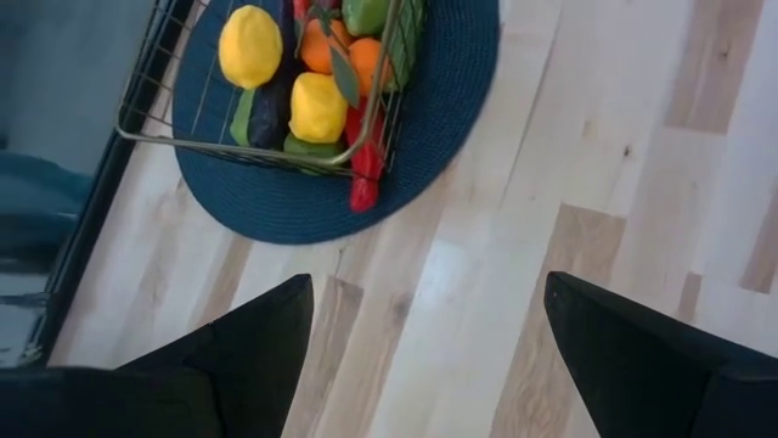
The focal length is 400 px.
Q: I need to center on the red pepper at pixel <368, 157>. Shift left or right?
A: Left.
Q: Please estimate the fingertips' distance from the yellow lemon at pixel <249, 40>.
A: 11.7 inches.
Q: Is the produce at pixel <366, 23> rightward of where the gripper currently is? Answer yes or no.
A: No.
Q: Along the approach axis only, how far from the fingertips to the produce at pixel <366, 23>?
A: 10.4 inches.
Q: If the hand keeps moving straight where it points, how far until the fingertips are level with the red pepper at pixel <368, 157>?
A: 9.1 inches.
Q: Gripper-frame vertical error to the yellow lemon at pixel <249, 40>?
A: Up 3.4 inches.
